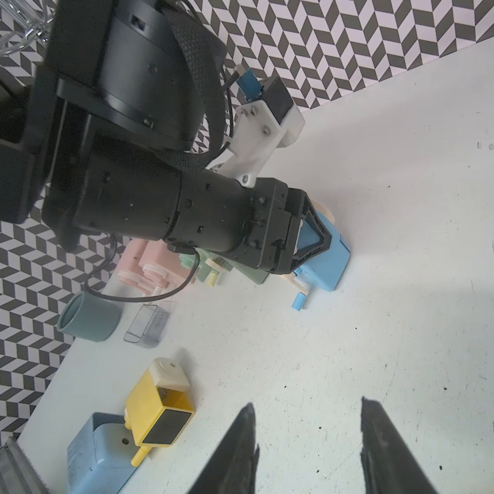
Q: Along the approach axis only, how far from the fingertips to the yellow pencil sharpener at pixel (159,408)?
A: approximately 0.132 m
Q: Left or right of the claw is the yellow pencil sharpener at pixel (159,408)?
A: left
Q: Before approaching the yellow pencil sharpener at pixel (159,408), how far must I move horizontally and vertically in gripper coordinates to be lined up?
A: 0.135 m to the left, 0.184 m down
